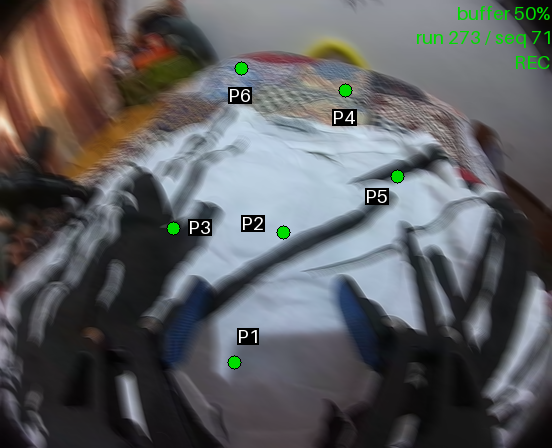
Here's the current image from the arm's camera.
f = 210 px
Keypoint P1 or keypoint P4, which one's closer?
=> keypoint P1
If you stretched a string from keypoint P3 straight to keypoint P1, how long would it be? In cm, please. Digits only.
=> 9.9
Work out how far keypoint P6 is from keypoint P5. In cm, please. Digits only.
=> 52.8
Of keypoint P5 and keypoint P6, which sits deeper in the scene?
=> keypoint P6
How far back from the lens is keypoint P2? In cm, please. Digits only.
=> 12.7
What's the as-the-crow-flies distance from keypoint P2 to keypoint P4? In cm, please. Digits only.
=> 42.4
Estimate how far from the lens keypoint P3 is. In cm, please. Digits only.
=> 14.2
